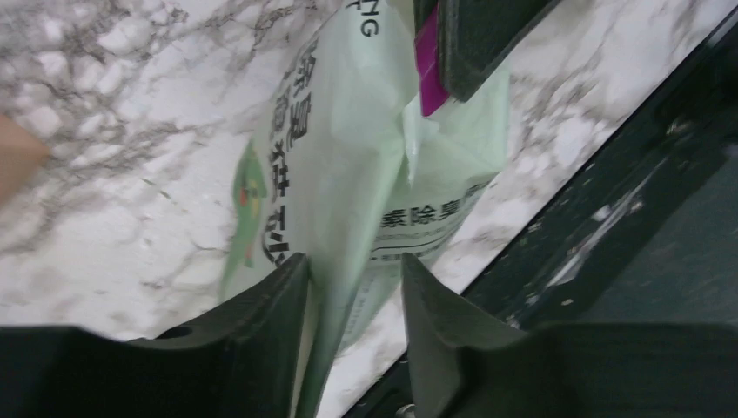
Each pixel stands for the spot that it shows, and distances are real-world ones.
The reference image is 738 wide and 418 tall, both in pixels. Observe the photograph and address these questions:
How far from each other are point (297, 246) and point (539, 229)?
32.0 cm

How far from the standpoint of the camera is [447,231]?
0.618 ft

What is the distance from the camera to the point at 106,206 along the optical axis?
0.991ft

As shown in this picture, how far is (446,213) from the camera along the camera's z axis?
175mm

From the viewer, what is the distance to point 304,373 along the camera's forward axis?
143 mm

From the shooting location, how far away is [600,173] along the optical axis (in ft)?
1.344

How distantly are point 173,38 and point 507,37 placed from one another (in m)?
0.275

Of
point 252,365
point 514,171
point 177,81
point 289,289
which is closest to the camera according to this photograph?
point 252,365

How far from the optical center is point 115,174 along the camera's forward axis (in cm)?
30.1

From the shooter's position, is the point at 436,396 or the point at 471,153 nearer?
the point at 436,396

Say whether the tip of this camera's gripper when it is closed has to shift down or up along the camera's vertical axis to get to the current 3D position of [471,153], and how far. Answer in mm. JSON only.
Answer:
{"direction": "up", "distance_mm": 44}

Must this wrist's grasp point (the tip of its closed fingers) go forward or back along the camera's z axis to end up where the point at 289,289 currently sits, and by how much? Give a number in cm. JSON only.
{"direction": "back", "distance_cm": 3.1}

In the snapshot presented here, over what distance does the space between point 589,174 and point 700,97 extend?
0.165 meters

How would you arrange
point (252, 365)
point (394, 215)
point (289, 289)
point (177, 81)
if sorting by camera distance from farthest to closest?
point (177, 81), point (394, 215), point (289, 289), point (252, 365)

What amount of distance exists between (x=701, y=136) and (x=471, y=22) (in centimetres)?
45.7

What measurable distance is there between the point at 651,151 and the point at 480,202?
218 mm

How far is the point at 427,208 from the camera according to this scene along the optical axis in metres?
0.167

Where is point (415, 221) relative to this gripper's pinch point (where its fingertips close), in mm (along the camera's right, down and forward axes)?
(27, -15, 23)

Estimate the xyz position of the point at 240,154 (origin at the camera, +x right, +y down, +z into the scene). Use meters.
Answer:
(-0.113, -0.050, 0.321)

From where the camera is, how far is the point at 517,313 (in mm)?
403

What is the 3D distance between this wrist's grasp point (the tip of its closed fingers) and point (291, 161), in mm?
51

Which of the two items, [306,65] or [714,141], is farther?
[714,141]

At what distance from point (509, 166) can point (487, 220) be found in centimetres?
5.9

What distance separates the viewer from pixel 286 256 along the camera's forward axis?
0.168 meters

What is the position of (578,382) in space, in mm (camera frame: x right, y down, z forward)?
(19, 16, 35)

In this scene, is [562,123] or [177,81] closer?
[177,81]

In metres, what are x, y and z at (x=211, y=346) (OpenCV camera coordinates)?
(-0.027, 0.022, 0.063)
